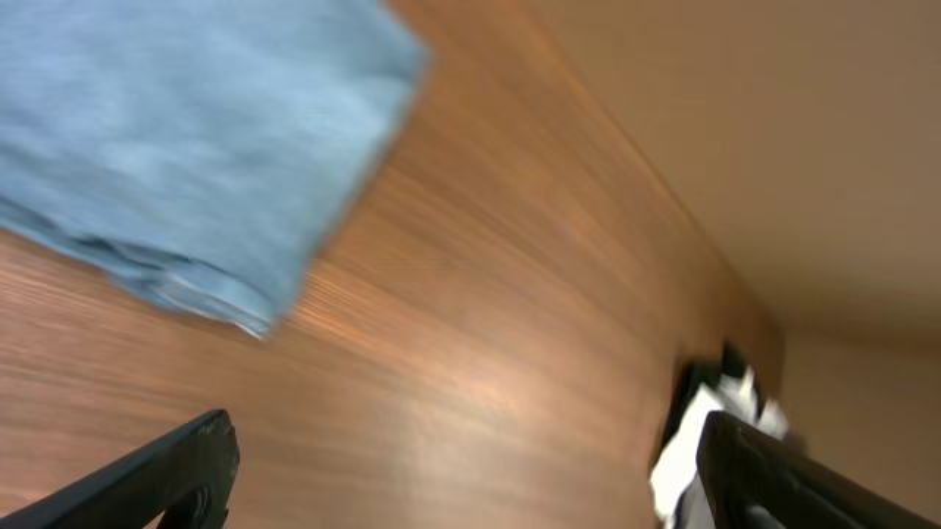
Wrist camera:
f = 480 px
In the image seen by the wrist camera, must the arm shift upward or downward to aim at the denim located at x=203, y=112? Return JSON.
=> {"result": "up"}
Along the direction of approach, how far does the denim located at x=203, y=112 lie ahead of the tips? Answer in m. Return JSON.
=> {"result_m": 0.180}
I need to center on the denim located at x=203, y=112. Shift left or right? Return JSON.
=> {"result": "left"}
